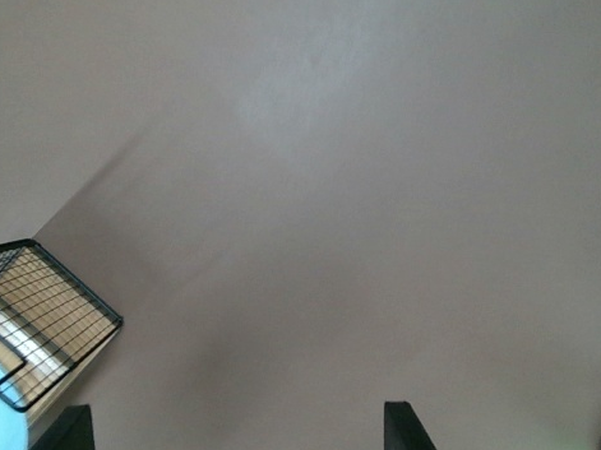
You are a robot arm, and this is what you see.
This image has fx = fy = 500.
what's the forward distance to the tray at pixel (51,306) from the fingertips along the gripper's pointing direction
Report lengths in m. 0.361
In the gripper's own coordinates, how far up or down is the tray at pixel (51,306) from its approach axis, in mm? down by 63
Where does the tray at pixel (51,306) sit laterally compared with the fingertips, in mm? left by 221
